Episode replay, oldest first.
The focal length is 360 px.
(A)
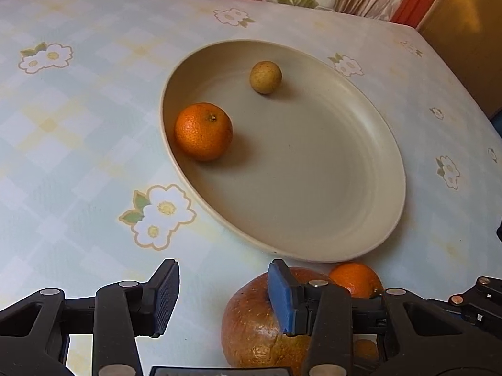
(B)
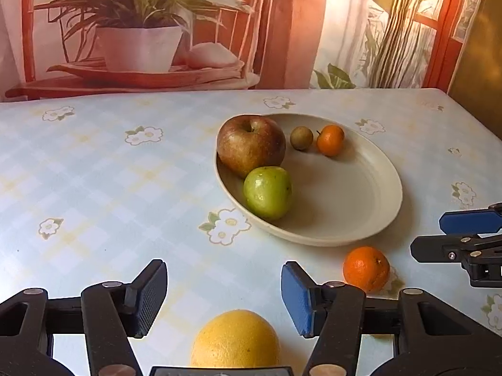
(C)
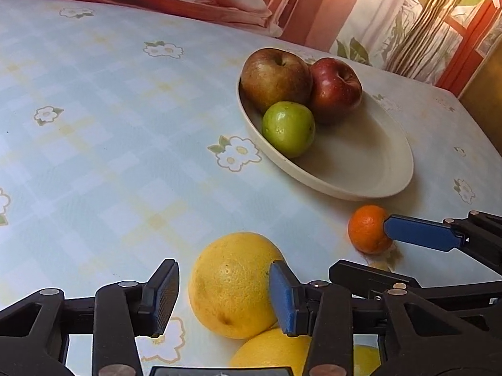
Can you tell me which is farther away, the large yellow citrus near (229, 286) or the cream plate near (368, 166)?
The cream plate
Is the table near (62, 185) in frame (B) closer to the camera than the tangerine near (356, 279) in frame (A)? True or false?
False
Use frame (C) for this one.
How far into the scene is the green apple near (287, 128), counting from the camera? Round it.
11 in
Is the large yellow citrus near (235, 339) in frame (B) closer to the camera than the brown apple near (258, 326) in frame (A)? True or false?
False
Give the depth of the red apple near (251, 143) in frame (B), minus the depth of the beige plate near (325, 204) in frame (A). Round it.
3 in
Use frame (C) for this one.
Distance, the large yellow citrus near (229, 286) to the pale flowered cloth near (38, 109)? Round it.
9 in
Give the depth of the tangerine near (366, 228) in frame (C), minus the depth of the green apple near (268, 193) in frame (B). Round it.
-2 in
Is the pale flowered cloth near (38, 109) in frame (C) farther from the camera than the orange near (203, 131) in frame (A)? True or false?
True
